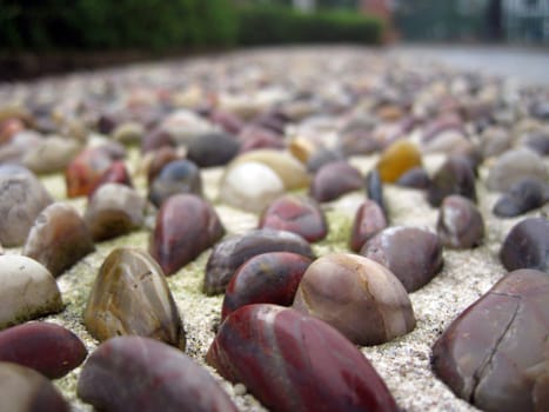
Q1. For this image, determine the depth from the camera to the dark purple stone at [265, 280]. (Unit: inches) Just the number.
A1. 13.2

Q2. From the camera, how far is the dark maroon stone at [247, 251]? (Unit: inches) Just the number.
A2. 14.4

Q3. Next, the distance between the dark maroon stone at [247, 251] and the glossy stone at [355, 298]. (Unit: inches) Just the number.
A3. 2.5

